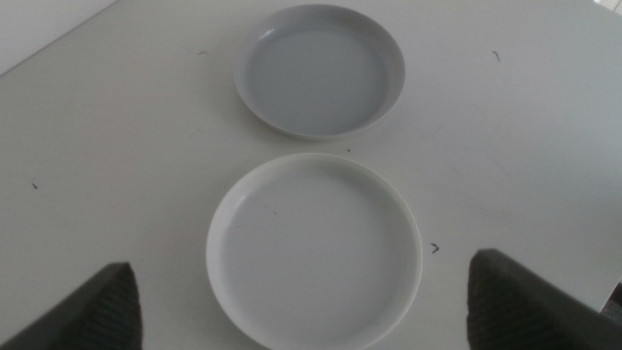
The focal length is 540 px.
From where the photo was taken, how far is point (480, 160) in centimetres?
56.5

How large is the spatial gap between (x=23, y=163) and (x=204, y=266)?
0.23 metres

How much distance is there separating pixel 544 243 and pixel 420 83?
0.726ft

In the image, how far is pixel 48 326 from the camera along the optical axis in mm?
88

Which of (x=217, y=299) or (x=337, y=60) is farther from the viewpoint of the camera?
(x=337, y=60)

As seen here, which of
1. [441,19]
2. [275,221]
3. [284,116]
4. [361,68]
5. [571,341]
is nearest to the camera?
[571,341]

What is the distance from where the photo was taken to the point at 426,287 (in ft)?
1.61

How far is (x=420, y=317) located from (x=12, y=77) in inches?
20.10

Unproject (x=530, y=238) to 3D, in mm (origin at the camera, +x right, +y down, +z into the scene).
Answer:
(205, 59, 518)

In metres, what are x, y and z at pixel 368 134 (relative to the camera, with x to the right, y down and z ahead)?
(0.062, -0.044, 0.584)

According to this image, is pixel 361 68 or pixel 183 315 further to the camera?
pixel 361 68

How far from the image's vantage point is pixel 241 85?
0.60 m

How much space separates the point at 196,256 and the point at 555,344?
44.1 cm

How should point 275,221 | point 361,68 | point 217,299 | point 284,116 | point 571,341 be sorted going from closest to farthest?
point 571,341 < point 217,299 < point 275,221 < point 284,116 < point 361,68

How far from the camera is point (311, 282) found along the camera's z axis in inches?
18.83

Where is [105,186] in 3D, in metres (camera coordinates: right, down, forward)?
(-0.205, 0.012, 0.535)

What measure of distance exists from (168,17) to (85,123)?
0.18 meters

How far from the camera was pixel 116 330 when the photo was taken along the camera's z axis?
10.4 cm

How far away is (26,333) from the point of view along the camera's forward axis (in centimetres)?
8.7

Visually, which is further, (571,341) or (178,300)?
(178,300)

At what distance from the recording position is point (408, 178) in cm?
55.4

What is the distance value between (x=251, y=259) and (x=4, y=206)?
250 mm

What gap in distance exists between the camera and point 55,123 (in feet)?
1.88
